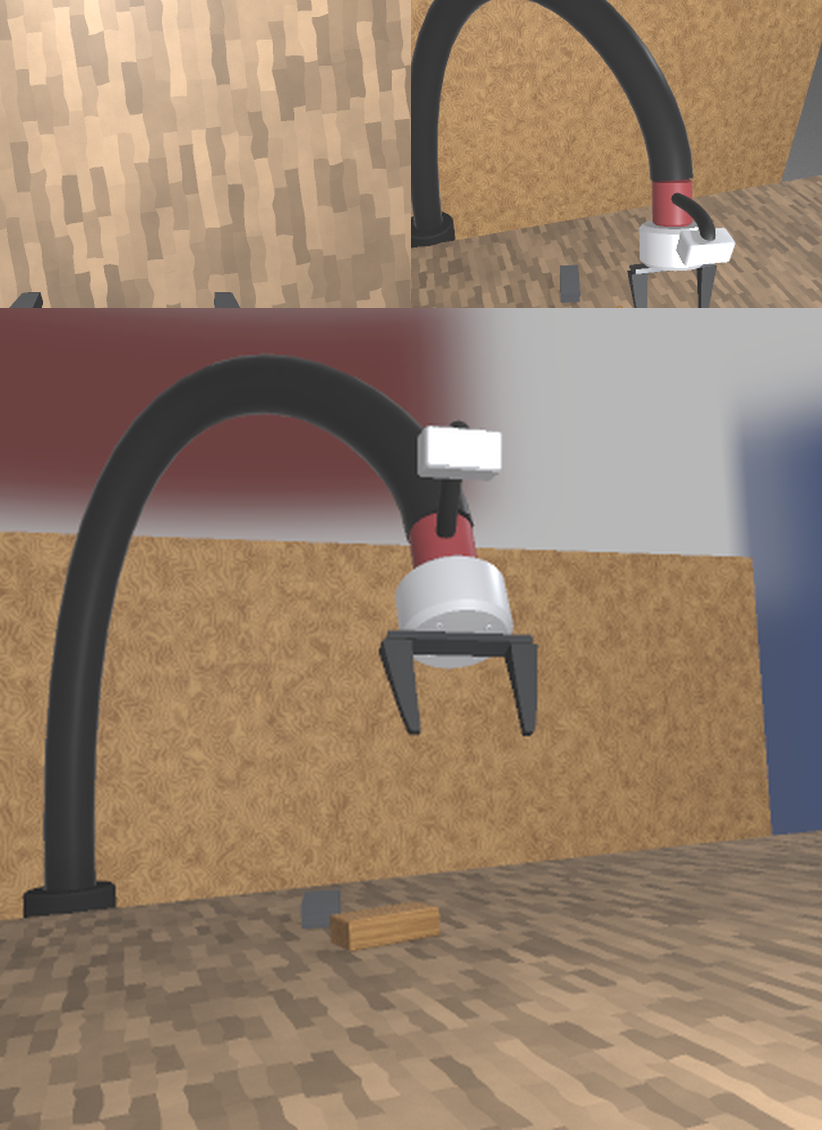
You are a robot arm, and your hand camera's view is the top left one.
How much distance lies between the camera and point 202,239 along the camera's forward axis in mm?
296

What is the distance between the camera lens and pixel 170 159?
0.971 ft

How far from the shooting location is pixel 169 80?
11.75 inches

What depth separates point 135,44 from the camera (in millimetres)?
297

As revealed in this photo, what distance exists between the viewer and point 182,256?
0.294 m

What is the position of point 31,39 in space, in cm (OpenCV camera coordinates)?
(-13.5, -8.8, 28.8)

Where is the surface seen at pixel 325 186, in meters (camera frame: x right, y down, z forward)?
(0.098, 0.027, 0.309)

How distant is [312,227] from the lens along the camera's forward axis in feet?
1.005

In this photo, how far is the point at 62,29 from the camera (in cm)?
29.1

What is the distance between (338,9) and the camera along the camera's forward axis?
31.5cm

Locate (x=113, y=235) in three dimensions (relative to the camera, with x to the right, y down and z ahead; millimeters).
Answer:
(-74, 65, 289)

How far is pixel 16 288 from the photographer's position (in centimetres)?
27.9
